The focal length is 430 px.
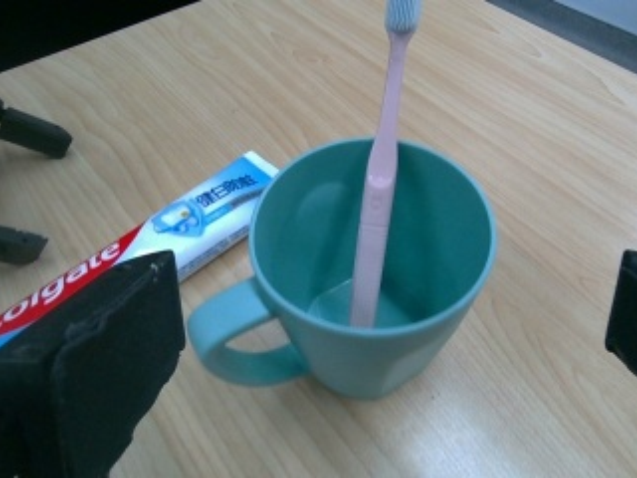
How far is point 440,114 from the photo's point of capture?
333mm

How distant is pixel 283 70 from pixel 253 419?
0.941ft

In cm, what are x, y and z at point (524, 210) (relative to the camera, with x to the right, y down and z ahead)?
(13.6, -1.9, 27.4)

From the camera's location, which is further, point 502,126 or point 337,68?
point 337,68

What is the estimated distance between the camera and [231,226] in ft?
0.857

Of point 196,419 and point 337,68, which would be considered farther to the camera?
point 337,68

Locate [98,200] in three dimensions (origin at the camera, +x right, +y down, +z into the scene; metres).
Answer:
(-0.149, -0.027, 0.309)

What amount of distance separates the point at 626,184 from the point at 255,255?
27.0 cm

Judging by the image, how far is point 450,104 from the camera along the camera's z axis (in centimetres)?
34.0

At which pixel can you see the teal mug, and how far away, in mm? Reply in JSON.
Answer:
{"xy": [375, 361], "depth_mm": 151}

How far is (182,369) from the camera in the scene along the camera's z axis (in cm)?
23.2

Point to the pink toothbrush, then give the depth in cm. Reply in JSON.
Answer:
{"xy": [379, 188], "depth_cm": 16.9}

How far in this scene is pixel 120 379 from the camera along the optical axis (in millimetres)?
67

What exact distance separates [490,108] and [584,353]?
202 mm

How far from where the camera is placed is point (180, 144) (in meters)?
0.335

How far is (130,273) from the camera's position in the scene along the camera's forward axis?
0.249 feet

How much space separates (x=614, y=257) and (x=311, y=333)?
213mm

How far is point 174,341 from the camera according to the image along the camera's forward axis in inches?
3.21

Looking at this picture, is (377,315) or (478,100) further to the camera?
(478,100)
